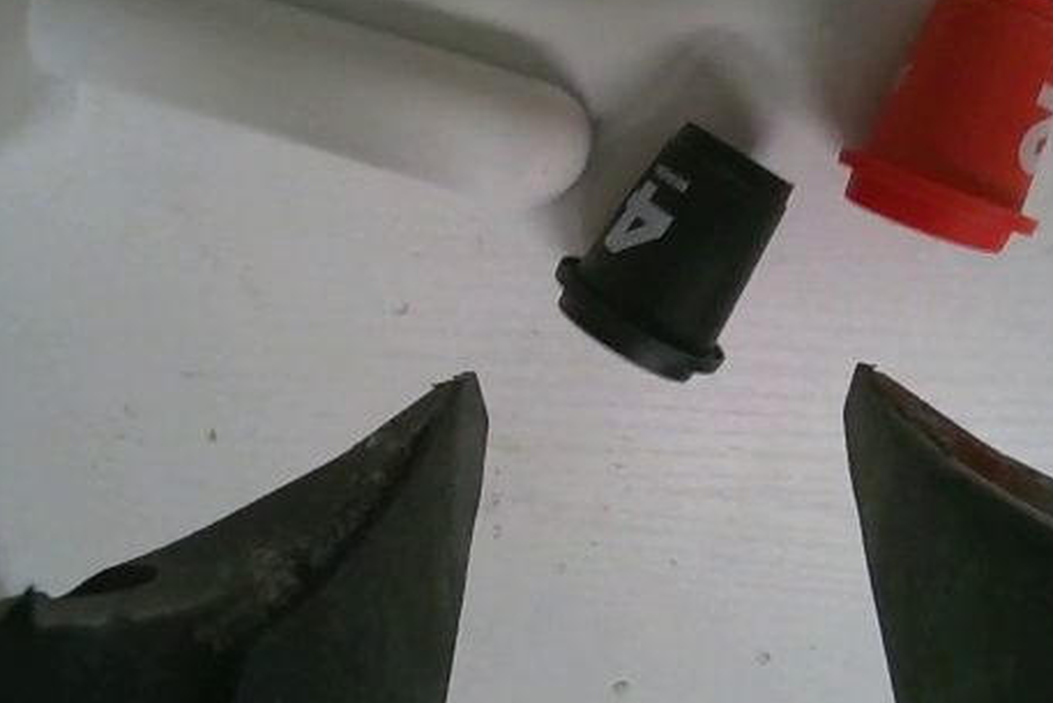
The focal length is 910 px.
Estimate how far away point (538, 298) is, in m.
0.19
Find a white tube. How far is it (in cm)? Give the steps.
Pixel: (125, 24)
Opposite edges: (292, 138), (328, 16)
Size in the image = sqrt((328 - 292)**2 + (138 - 16)**2) = 127 px
Actual size ~ 2.3 cm
Depth = focal length * actual size / size in the image = 910 * 2.3 / 127 = 16.5 cm
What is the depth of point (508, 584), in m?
0.23
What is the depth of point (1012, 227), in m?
0.15
